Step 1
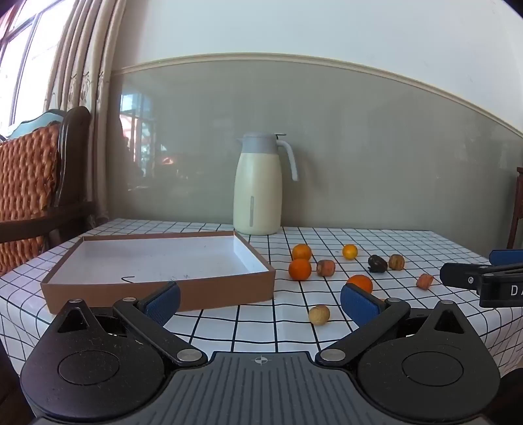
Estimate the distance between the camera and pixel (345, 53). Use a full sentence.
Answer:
The camera sees pixel (345, 53) at a depth of 67.0 cm.
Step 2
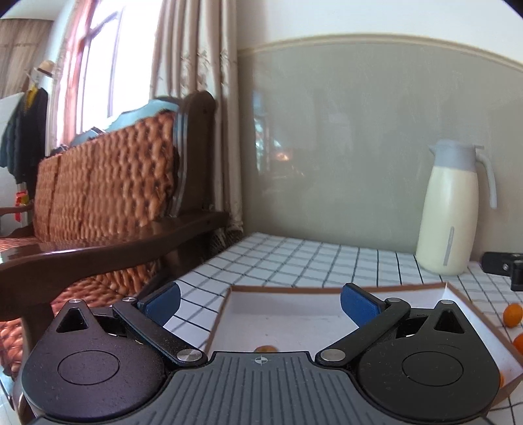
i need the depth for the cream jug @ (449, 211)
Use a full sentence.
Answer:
The camera is separated from the cream jug @ (449, 211) by 37.0 cm.
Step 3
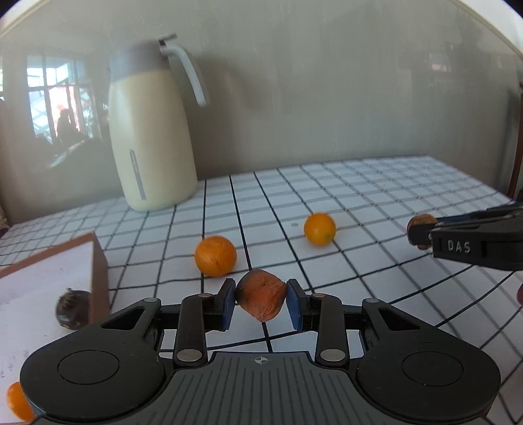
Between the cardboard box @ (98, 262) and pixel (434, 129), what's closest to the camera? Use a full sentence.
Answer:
The nearer to the camera, of the cardboard box @ (98, 262) and pixel (434, 129), is the cardboard box @ (98, 262).
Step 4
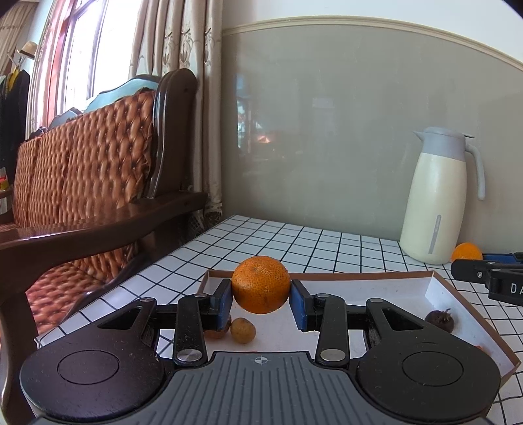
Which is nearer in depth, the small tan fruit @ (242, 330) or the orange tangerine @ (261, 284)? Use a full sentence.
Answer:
In this photo, of the small tan fruit @ (242, 330) and the orange tangerine @ (261, 284), the one closer to the camera is the orange tangerine.
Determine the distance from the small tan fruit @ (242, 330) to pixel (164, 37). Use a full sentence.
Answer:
The distance separating the small tan fruit @ (242, 330) and pixel (164, 37) is roughly 79.6 cm.
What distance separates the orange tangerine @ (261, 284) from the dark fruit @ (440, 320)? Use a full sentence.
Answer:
The direct distance between the orange tangerine @ (261, 284) and the dark fruit @ (440, 320) works out to 25.0 cm.
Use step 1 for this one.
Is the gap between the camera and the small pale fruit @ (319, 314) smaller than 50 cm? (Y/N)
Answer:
Y.
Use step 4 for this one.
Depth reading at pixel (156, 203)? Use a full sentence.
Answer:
From the lens, pixel (156, 203) is about 48.6 cm away.
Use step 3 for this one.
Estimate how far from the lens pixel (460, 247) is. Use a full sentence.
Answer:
In camera coordinates, pixel (460, 247) has a depth of 10.4 cm.
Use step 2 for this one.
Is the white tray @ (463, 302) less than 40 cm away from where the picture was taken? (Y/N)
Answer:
Y.
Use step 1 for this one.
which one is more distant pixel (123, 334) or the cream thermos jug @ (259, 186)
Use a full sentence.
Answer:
Checking pixel (123, 334) against the cream thermos jug @ (259, 186), the farther from the camera turns out to be the cream thermos jug @ (259, 186).
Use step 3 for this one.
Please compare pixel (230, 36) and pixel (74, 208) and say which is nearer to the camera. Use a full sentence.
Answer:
From the camera's viewpoint, the closer of pixel (230, 36) and pixel (74, 208) is pixel (230, 36).
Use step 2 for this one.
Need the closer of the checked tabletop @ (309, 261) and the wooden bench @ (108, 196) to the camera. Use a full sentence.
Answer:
Comparing how far the checked tabletop @ (309, 261) and the wooden bench @ (108, 196) are from the camera, the nearer is the checked tabletop.
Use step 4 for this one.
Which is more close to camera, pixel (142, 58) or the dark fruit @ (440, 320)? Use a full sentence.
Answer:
Checking pixel (142, 58) against the dark fruit @ (440, 320), the one with less depth is the dark fruit @ (440, 320).
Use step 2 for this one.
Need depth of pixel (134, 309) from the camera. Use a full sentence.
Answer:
The scene depth at pixel (134, 309) is 8.3 cm.
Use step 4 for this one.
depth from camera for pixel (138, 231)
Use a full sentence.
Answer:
From the lens, pixel (138, 231) is about 41.9 cm away.
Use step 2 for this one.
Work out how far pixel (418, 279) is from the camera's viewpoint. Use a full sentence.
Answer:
Looking through the camera, pixel (418, 279) is about 39.8 cm away.
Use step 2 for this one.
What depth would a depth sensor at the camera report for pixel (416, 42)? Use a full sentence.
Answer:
Looking through the camera, pixel (416, 42) is about 39.8 cm away.
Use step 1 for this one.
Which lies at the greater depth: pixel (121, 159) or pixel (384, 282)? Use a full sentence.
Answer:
Between pixel (121, 159) and pixel (384, 282), the greater distance from the camera belongs to pixel (121, 159).
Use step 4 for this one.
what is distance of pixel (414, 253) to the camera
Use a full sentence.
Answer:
The distance from the camera to pixel (414, 253) is 42.7 cm.
